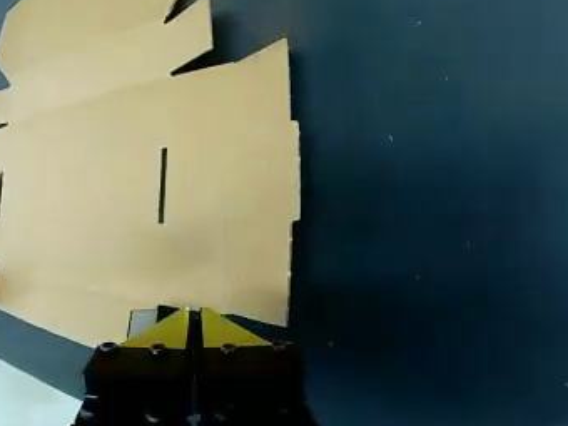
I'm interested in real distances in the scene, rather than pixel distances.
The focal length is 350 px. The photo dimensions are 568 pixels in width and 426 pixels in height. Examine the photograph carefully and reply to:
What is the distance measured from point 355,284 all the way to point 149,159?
137 mm

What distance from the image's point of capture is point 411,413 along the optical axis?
15.0cm

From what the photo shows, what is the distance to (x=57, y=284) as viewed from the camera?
216 millimetres

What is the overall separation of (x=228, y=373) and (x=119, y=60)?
22.4 cm

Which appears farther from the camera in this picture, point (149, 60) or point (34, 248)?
point (34, 248)

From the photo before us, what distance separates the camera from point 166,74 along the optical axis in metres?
0.199

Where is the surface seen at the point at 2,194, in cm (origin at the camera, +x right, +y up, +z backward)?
(-25.3, 1.3, -24.5)

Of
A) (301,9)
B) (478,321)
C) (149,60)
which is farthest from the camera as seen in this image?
(149,60)

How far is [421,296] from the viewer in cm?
15.5

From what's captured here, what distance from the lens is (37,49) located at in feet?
0.799

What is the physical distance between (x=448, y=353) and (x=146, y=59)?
246 mm

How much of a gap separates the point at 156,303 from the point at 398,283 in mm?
133

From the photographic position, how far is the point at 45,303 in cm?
21.7

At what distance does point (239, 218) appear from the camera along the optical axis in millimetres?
177

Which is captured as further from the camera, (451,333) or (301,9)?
(301,9)

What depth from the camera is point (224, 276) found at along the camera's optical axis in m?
0.179

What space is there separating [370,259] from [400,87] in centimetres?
8.4

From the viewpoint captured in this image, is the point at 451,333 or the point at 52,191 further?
the point at 52,191

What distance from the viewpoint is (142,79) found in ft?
0.671

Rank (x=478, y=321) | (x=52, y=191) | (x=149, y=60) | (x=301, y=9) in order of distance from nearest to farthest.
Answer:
(x=478, y=321) < (x=301, y=9) < (x=149, y=60) < (x=52, y=191)

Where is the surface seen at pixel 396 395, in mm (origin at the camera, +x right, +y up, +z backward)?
(61, -90, -154)

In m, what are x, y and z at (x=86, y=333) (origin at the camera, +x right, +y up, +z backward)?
(-0.129, -0.085, -0.202)
